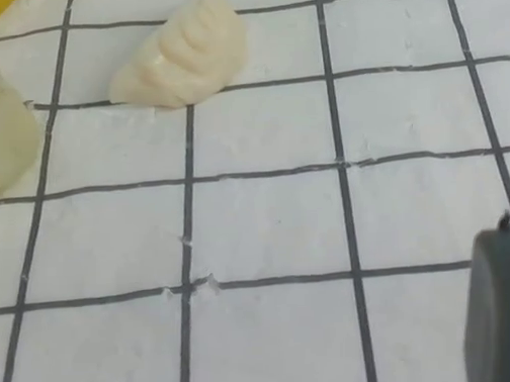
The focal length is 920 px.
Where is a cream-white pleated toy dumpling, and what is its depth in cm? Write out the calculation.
Position in the image: (191, 56)
Edges: (140, 104), (237, 14)
Apparent span = √((237 - 140)² + (104 - 14)²) = 132 px
Actual span ≈ 4.5 cm
Distance = focal length · actual span / apparent span = 920 · 4.5 / 132 = 31.4 cm
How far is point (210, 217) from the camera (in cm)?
27.2
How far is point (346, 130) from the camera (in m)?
0.29
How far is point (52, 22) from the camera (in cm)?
34.8
